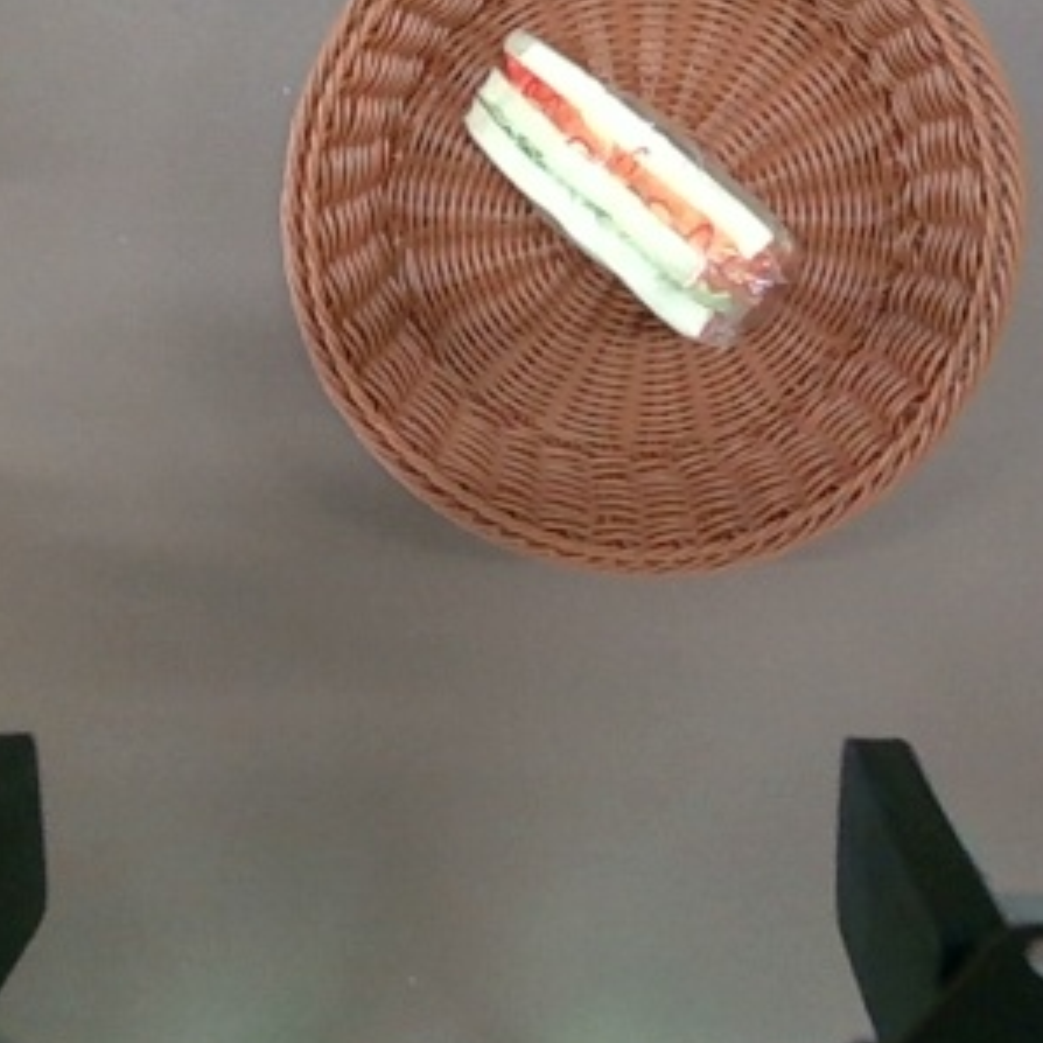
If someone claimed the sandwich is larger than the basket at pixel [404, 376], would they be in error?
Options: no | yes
yes
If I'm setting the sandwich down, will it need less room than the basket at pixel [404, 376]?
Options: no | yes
yes
